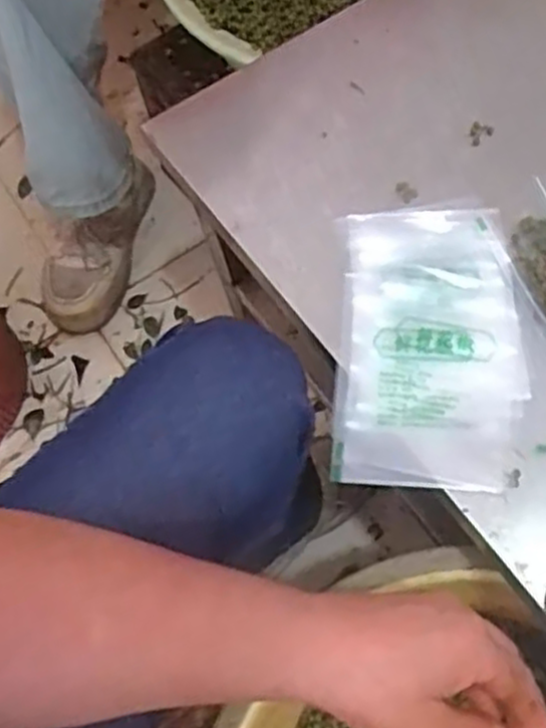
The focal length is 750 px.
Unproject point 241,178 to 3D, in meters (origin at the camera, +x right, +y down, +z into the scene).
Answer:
(-0.024, -0.141, 0.560)

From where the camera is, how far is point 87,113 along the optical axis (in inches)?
32.63

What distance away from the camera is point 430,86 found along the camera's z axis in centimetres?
56.8

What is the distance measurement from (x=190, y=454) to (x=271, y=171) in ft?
0.763

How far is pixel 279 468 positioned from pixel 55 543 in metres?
0.128

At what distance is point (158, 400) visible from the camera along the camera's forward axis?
0.440 m

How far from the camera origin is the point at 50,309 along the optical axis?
3.363 feet

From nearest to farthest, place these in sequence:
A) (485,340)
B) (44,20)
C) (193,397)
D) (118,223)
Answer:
1. (193,397)
2. (485,340)
3. (44,20)
4. (118,223)

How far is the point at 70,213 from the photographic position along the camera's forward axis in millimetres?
851

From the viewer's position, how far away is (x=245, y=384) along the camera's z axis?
1.445 feet

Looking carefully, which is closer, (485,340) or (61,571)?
(61,571)

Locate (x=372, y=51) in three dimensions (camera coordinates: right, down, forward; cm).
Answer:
(8.1, -25.5, 58.1)

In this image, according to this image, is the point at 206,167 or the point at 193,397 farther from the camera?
the point at 206,167

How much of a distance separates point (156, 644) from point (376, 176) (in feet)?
1.119

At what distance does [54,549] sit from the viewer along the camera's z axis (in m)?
0.398

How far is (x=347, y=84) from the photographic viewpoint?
580 mm

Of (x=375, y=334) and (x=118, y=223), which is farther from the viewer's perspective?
(x=118, y=223)

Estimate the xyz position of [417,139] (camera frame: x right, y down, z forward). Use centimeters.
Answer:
(11.0, -17.2, 55.2)

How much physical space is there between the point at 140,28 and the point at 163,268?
44.8 cm

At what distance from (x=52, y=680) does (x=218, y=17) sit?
0.593 meters

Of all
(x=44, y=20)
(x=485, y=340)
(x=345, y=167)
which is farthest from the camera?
(x=44, y=20)

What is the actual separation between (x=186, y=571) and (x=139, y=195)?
0.698 m

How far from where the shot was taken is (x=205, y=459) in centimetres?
43.2
